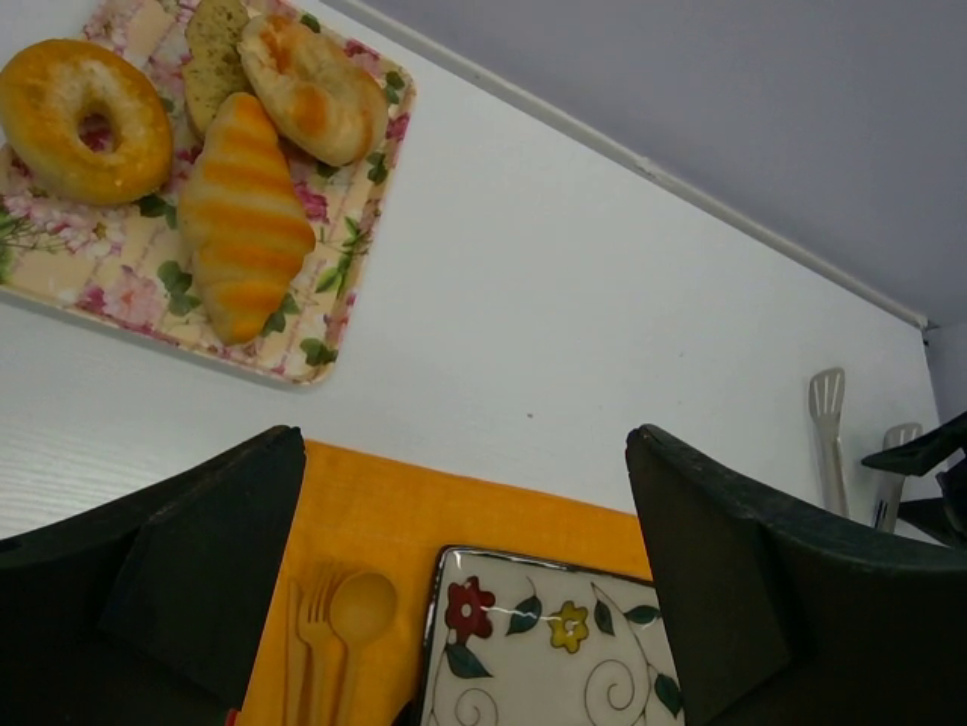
### the bread near <244, 226>, width
For the bread near <244, 226>, the width is 7.0 cm.

### distance from the bread near <244, 226> to the floral tray near <109, 265>?
The floral tray near <109, 265> lies at a distance from the bread near <244, 226> of about 8.8 cm.

### I'd like the real length of the bread near <244, 226>, please.
The physical length of the bread near <244, 226> comes to roughly 11.1 cm.

